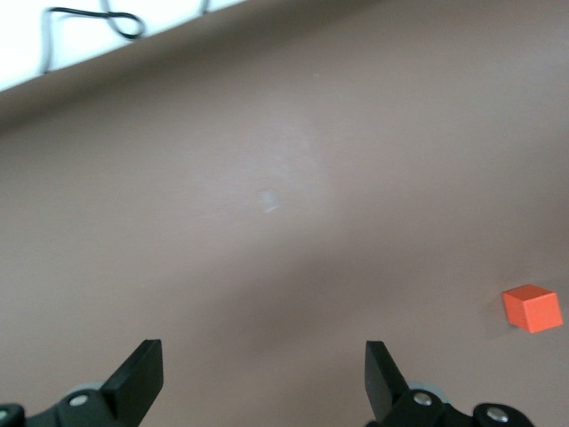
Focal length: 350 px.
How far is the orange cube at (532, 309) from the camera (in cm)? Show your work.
Actual span: about 6.9 cm
Opposite edges: (526, 284), (538, 331)
Span in pixels = sqrt((538 - 526)^2 + (331 - 284)^2) = 49 px
Distance = focal length * actual span / span in pixels = 350 * 6.9 / 49 = 49.3 cm
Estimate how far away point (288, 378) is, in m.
0.523
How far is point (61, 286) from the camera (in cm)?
50.0
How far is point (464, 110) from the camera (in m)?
0.516
